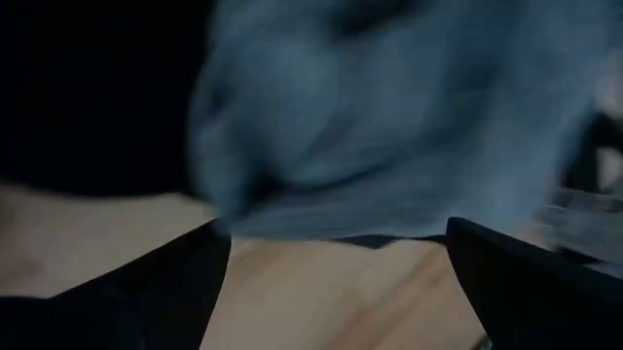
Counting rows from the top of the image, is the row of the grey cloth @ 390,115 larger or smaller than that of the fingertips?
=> smaller
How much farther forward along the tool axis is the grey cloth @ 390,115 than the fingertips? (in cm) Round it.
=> 13 cm
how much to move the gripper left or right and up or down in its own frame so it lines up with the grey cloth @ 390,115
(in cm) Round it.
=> right 4 cm; up 2 cm
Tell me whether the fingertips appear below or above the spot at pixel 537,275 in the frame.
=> above
